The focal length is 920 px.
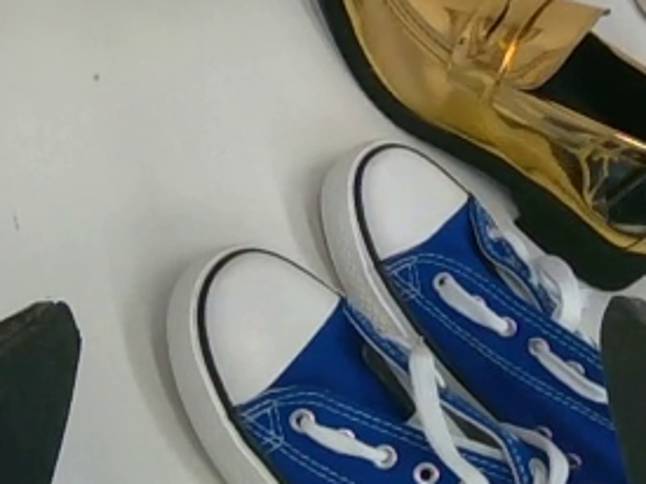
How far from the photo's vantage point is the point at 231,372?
362 mm

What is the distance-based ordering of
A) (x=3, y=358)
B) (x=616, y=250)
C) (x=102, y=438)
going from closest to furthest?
(x=3, y=358), (x=102, y=438), (x=616, y=250)

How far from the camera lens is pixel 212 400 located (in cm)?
36.0

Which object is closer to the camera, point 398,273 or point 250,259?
point 250,259

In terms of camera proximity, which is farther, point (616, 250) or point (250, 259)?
point (616, 250)

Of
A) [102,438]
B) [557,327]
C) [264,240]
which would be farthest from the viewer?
[264,240]

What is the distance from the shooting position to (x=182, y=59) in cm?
45.9

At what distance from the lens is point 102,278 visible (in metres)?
0.391

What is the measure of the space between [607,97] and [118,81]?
0.835 ft

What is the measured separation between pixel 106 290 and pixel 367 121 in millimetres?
180

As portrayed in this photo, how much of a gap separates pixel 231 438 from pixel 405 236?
0.124 meters

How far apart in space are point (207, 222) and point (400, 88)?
0.138 m

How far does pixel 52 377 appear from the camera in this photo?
0.140 metres

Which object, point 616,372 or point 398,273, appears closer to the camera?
point 616,372

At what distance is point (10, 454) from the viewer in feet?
0.406

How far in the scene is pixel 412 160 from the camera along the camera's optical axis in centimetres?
44.5

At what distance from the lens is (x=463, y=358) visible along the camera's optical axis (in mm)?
413

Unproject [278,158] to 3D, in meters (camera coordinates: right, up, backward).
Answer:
(-0.022, 0.042, -0.459)

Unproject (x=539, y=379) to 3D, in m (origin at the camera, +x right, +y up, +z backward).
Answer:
(0.094, -0.060, -0.402)

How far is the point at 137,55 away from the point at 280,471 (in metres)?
0.214

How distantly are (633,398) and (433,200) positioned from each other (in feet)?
1.002

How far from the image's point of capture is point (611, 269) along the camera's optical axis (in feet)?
1.667

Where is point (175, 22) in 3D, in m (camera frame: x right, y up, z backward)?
(-0.076, 0.113, -0.468)
